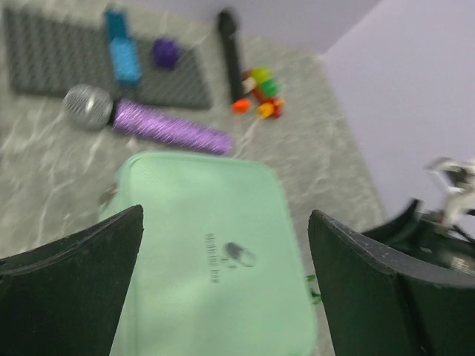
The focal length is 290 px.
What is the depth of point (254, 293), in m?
0.319
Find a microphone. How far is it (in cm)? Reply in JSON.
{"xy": [90, 107], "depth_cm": 35.6}
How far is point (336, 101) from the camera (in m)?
0.821
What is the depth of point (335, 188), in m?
0.659
